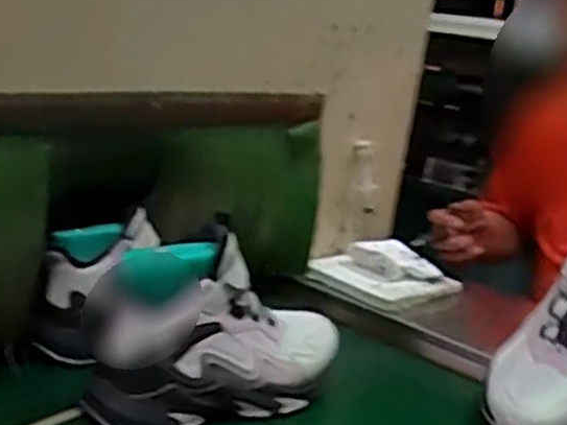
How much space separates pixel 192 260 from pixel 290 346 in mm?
133

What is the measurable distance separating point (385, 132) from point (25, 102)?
0.598 metres

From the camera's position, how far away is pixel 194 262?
2.240 ft

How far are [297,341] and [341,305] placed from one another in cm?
22.8

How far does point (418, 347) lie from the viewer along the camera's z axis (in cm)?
86.9

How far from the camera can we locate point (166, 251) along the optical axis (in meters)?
0.689

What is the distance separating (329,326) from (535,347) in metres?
0.196

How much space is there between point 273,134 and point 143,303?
26.7 cm

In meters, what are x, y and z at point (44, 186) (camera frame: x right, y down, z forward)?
(-0.206, -0.023, 0.656)

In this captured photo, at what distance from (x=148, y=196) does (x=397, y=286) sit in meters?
0.351

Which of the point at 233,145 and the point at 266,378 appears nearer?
the point at 266,378

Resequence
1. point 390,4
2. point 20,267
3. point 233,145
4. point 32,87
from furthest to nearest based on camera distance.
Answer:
point 390,4 → point 233,145 → point 20,267 → point 32,87

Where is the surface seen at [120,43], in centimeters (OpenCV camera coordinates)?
(-13.8, -14.4, 65.6)

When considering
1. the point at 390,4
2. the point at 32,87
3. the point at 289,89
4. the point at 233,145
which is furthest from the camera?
the point at 390,4

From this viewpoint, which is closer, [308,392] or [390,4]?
[308,392]

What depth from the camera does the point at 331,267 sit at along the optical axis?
3.286ft

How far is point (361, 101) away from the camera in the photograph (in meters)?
1.036

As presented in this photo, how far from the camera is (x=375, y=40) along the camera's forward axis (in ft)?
3.311

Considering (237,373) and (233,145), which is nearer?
(237,373)

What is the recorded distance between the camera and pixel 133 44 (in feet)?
2.206

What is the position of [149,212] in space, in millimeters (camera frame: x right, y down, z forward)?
(-136, 0, 783)

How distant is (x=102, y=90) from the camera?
0.710 meters

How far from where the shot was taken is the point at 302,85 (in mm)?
935
